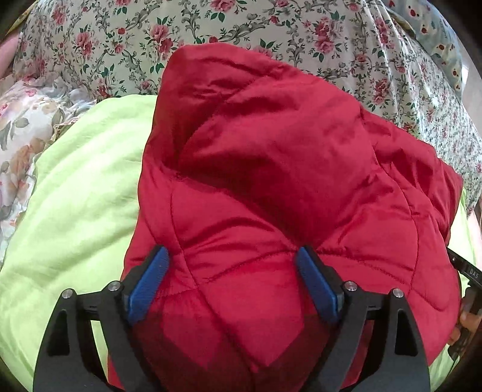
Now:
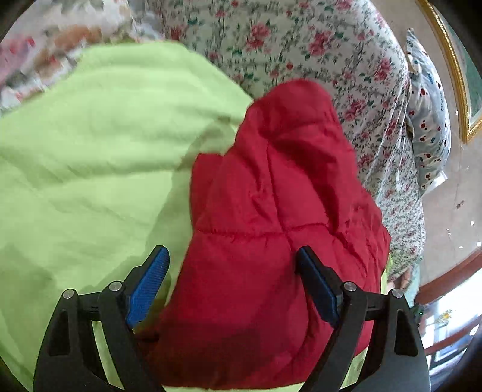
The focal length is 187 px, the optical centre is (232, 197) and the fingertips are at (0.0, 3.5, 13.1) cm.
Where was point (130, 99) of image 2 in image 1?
[78, 184]
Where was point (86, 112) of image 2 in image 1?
[52, 214]
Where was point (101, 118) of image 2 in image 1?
[62, 213]
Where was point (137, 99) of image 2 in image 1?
[83, 179]
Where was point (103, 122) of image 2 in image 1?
[64, 216]
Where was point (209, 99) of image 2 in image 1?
[147, 134]
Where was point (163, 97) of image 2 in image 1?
[102, 163]
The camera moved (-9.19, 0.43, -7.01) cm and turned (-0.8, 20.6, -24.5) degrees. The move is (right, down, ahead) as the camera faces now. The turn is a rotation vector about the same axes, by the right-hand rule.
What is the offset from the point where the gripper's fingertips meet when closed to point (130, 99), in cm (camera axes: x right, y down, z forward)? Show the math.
Same point in image 1: (78, 184)
Lens distortion: too large to triangulate
Depth ~ 15.9 cm
Right of the camera ~ -11.0 cm
Down from the camera ~ -10.5 cm
From the fingertips = (right, down, depth) - fingertips = (-11.0, -10.5, 15.9) - (0.0, 3.5, 13.1) = (-11.0, -14.0, 2.8) cm
Between the fingers? no
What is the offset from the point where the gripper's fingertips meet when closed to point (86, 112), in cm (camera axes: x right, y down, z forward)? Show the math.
Same point in image 1: (52, 214)
Lens distortion: too large to triangulate
Depth ~ 12.6 cm
Right of the camera ~ -14.3 cm
Down from the camera ~ -8.3 cm
From the fingertips = (right, down, depth) - fingertips = (-14.3, -8.3, 12.6) - (0.0, 3.5, 13.1) = (-14.3, -11.8, -0.5) cm
Between the fingers? no
